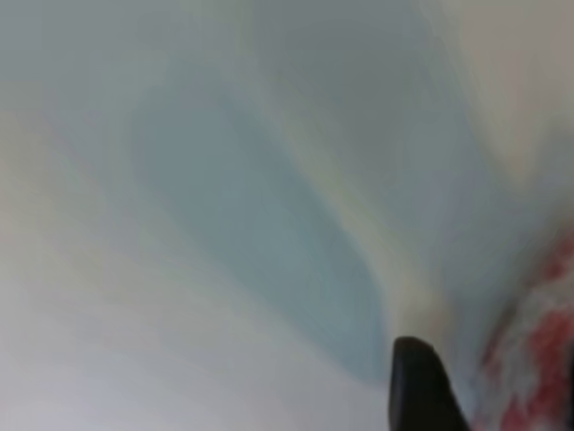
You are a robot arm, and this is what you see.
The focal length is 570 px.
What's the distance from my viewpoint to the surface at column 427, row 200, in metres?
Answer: 0.147m
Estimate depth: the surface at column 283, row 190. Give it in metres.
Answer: 0.142m
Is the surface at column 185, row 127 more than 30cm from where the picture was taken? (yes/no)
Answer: no
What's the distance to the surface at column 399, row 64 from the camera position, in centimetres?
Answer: 13.7cm
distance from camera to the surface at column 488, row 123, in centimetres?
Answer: 14.2cm
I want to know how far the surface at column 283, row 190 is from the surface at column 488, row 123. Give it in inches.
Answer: 2.1in
